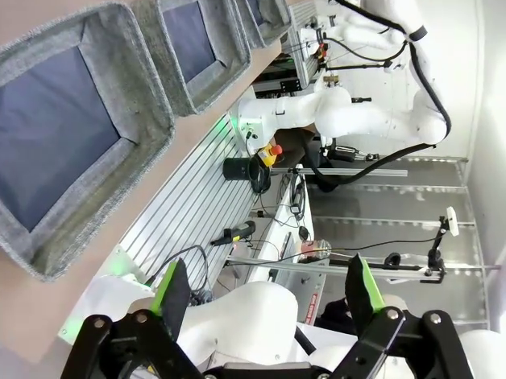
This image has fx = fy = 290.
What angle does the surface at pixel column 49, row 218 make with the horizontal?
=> About 10 degrees.
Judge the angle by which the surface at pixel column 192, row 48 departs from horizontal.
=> About 1 degree.
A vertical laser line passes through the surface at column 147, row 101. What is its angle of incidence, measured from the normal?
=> About 86 degrees.
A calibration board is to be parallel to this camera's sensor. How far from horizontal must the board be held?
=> About 66 degrees.
